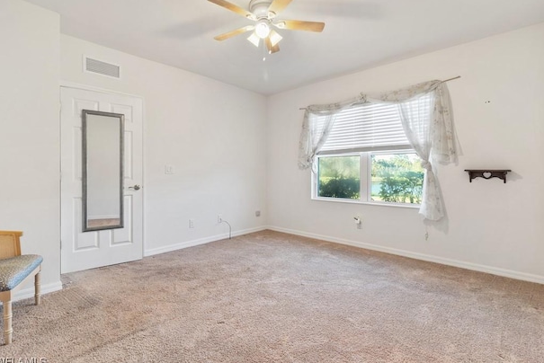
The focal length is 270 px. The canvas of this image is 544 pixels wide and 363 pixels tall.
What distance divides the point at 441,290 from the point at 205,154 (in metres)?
3.56

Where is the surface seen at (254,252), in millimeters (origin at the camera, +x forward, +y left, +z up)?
(3793, 242, -1005)

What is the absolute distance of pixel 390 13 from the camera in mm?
2547

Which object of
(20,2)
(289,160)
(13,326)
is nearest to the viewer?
(13,326)

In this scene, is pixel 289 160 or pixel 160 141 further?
pixel 289 160

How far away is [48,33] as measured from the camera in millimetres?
2541

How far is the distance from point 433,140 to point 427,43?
3.74 feet

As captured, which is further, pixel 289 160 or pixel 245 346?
pixel 289 160

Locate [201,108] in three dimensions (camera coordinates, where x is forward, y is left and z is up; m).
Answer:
(4.28, 1.12, 1.17)

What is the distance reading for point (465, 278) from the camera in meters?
2.89

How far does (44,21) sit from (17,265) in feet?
7.24

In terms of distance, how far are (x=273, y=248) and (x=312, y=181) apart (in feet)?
4.51

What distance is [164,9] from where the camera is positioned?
8.29 feet

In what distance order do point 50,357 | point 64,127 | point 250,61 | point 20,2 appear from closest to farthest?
point 50,357 → point 20,2 → point 64,127 → point 250,61

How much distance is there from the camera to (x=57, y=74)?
258cm

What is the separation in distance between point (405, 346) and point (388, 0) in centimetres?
273

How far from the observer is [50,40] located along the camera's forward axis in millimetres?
2551

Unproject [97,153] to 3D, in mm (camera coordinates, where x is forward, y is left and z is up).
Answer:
(3207, 2075, 337)

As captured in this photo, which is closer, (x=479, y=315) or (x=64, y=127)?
(x=479, y=315)

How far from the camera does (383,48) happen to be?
329cm

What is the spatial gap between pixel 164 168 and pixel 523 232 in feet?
14.4

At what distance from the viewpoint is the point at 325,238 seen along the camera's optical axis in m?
4.49

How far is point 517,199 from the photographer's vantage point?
2.88 metres
